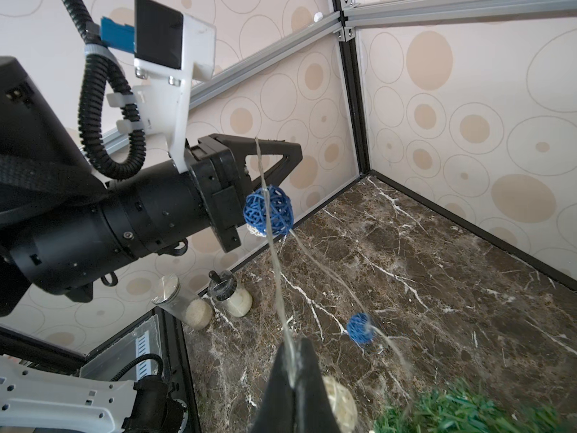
Length of the straight line joining the lights at (268, 211) and the spot at (369, 93), in m? Format: JSON Answer: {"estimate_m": 0.609}
How far apart are the spot at (541, 363) and the spot at (459, 263) in real space, point to point, in m? Format: JSON Answer: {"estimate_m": 0.191}
Of the spot at (541, 363) and the lights at (268, 211), which sits deeper in the scene? Format: JSON Answer: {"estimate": "spot at (541, 363)"}
Pick the nearer of the spot at (398, 398) and the spot at (198, 392). Format: JSON Answer: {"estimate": "spot at (398, 398)"}
What distance separates the spot at (121, 216) from the camera, in m? Format: JSON Answer: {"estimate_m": 0.157}
